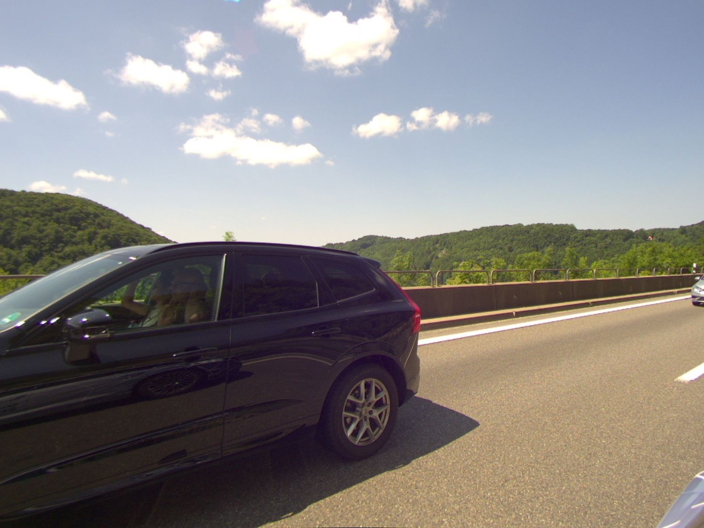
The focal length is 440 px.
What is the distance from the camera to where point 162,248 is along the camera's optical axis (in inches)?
130

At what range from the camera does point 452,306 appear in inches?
441

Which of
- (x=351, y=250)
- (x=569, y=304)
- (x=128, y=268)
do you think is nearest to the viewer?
(x=128, y=268)

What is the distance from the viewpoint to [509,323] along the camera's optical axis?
415 inches

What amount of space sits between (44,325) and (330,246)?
1.99 m

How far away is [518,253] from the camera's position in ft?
112

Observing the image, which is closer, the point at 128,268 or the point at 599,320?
the point at 128,268

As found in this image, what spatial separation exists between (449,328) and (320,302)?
20.8 feet

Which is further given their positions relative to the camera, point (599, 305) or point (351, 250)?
point (599, 305)

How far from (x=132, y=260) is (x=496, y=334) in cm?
758

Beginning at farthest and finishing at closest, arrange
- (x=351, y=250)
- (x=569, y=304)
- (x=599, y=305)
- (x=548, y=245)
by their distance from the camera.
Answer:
1. (x=548, y=245)
2. (x=599, y=305)
3. (x=569, y=304)
4. (x=351, y=250)

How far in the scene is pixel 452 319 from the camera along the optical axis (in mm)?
10153

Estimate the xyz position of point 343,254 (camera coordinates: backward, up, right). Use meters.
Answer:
(-3.67, 0.07, -0.07)

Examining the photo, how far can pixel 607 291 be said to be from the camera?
17.6 m

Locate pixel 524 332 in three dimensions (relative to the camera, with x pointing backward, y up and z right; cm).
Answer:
(-932, -141, 369)

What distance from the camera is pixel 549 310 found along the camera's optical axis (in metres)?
13.1

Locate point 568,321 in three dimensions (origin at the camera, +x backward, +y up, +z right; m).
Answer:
(-11.13, -1.41, 5.54)

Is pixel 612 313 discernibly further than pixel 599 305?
No

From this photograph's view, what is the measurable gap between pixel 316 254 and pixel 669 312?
45.0ft

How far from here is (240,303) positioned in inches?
120

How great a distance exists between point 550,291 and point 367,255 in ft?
41.6

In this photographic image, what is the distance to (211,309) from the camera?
10.5 ft

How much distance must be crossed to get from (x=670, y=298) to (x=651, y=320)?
877cm
